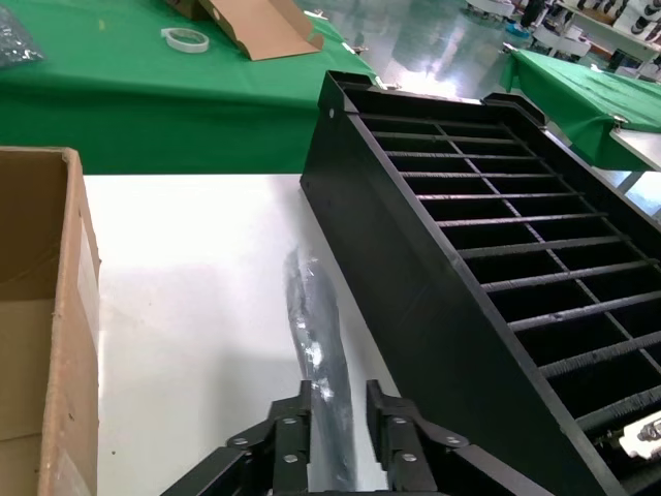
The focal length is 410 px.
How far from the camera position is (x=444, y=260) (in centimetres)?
31.8

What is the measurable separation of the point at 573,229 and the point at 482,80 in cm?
363.7

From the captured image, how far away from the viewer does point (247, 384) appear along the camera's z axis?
356mm

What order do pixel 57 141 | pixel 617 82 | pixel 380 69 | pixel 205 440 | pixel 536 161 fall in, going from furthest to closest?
pixel 380 69 → pixel 617 82 → pixel 57 141 → pixel 536 161 → pixel 205 440

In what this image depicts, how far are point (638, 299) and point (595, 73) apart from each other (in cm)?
185.0

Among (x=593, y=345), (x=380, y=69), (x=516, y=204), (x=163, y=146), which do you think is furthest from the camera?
(x=380, y=69)

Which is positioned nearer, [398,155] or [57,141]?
[398,155]

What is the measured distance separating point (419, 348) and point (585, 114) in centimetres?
142.8

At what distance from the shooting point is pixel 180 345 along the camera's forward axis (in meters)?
0.364

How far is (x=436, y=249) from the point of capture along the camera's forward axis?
1.067 feet

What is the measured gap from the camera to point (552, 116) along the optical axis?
1504 millimetres

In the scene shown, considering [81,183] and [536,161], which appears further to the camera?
[536,161]

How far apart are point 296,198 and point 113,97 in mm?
388

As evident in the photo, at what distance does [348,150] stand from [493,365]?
259 millimetres

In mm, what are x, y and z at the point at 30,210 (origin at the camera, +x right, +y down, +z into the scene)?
(-213, -26, 287)

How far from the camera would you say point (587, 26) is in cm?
406.4

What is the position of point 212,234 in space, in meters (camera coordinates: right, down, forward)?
(-0.133, -0.014, 0.466)

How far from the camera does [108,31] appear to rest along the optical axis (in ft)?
2.593

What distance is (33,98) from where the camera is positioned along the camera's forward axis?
2.060 ft

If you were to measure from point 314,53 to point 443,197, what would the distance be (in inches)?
29.66

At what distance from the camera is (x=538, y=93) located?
1549mm

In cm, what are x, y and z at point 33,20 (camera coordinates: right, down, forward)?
(-53.9, -41.4, 73.5)

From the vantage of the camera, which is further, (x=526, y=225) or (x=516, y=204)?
(x=516, y=204)
